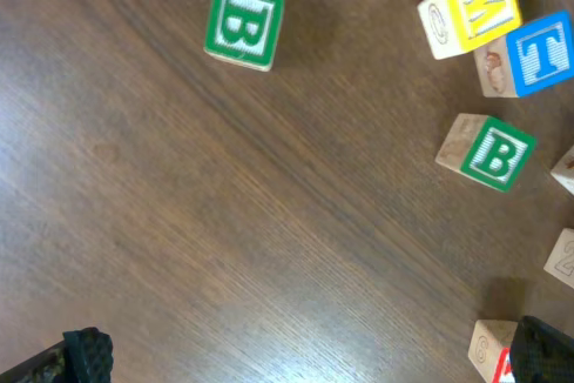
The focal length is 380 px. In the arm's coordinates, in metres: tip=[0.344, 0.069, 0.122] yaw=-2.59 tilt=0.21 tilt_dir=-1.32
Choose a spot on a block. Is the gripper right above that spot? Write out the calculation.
Block: pixel (245, 19)
Going straight down, the gripper lands at: (284, 211)
Error right in the image ≈ -0.018 m
Error up in the image ≈ 0.095 m
Image right, in the arm's axes = (cos(yaw), sin(yaw)) = (cos(-2.59), sin(-2.59)) = (-0.852, -0.524)
Image up, in the arm's axes = (-sin(yaw), cos(yaw)) = (0.524, -0.852)
Move = error right × image right + error up × image up = -0.018 × (-0.852, -0.524) + 0.095 × (0.524, -0.852) = (0.065, -0.072) m
Goal = tip + move = (0.344, 0.069) + (0.065, -0.072) = (0.409, -0.003) m
Distance to move = √(0.065² + (-0.072)²) = 0.097 m
Lined up (within 0.02 m)? 0.097 ≥ 0.02, so no
